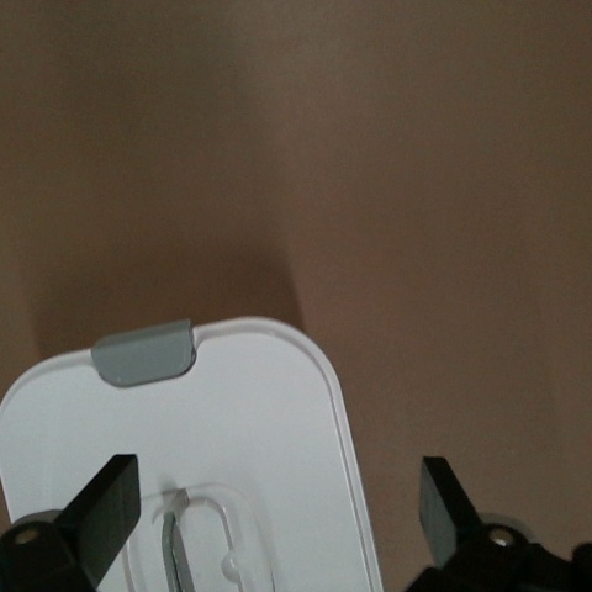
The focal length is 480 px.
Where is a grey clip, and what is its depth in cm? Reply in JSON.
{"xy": [144, 353], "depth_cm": 30.1}
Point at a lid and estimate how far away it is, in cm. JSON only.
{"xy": [243, 396], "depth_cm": 30.8}
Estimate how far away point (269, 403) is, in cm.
30.9
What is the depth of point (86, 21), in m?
0.440
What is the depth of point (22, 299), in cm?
45.5
